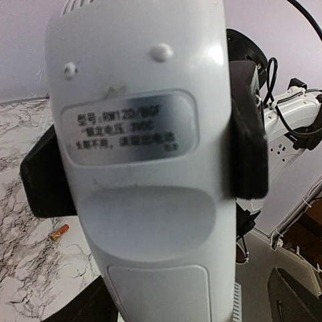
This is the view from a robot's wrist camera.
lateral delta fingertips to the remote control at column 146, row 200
12 millimeters left, approximately.
